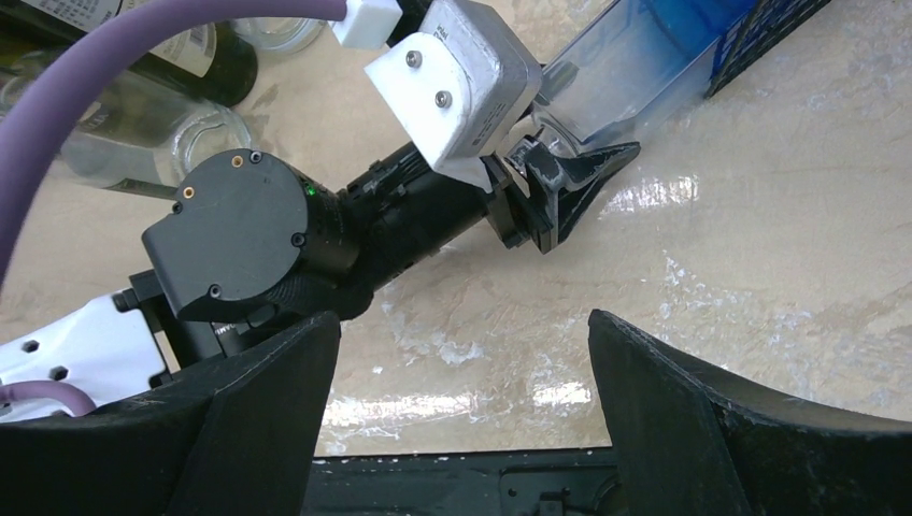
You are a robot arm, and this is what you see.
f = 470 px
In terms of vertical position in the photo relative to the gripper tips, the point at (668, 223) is further up.
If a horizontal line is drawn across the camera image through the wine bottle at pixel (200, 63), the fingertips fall below it.
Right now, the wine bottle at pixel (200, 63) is 14.3 in from the gripper tips.
